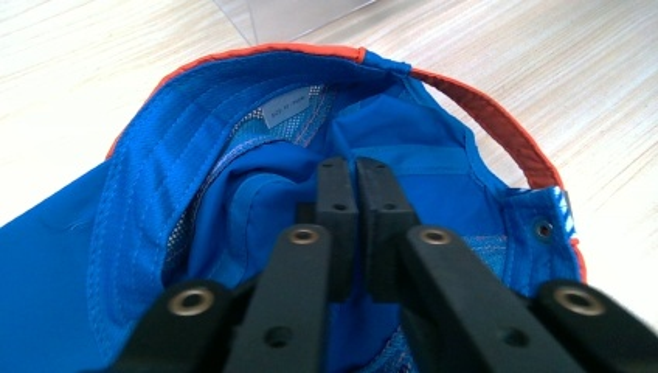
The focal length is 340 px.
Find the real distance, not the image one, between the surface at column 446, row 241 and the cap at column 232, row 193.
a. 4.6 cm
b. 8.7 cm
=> b.
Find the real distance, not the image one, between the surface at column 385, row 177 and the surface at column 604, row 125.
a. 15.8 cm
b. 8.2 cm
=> a.
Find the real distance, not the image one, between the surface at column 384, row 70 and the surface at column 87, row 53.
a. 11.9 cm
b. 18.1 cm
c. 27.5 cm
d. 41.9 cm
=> b.
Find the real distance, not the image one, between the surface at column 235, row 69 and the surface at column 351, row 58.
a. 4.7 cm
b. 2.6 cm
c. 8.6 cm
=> a.
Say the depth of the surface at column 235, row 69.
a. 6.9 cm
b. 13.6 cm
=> b.
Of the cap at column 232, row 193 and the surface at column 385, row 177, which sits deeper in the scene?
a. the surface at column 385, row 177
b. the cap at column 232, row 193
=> b.
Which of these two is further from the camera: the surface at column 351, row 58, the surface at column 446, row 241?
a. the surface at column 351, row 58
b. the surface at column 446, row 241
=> a.
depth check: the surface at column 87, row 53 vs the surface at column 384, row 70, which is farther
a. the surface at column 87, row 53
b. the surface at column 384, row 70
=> a.
